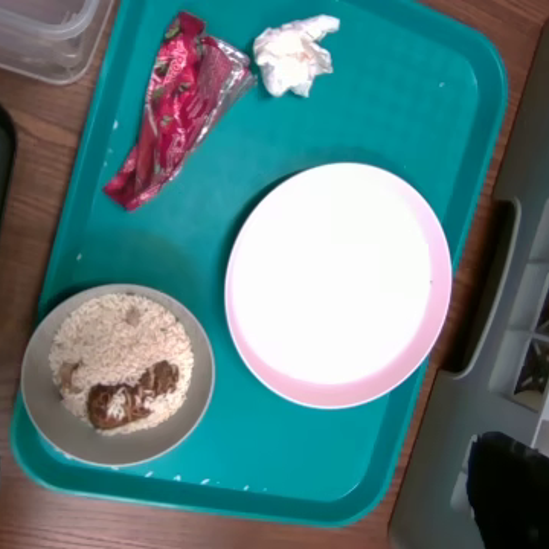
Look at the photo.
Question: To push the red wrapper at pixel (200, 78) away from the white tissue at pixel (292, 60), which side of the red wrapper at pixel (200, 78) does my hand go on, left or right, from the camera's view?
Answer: right

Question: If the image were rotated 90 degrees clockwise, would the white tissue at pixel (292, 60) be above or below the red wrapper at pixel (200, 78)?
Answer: below

